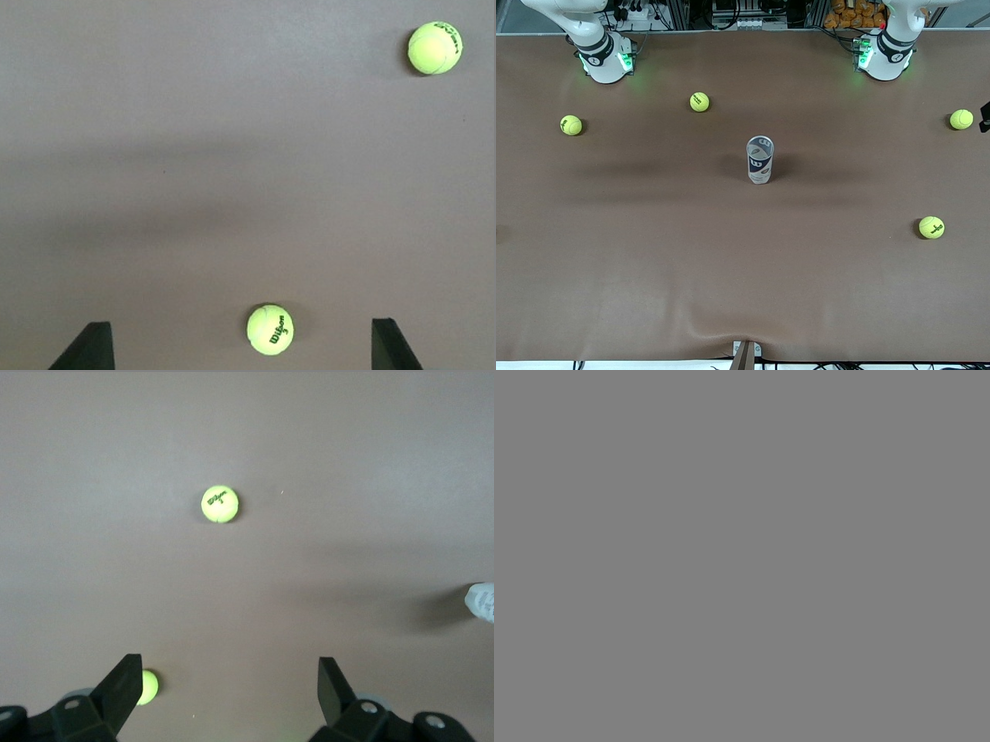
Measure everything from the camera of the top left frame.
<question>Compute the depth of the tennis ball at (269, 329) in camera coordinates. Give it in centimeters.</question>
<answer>About 62.7cm.</answer>
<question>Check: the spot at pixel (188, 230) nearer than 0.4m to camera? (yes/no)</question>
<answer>No.</answer>
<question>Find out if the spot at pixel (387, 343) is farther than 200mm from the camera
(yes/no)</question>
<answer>No.</answer>
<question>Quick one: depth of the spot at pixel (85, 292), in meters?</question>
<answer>About 0.676m.</answer>
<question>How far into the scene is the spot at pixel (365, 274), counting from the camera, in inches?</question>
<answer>About 26.1in.</answer>
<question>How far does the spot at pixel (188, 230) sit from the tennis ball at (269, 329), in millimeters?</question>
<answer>About 183mm.</answer>
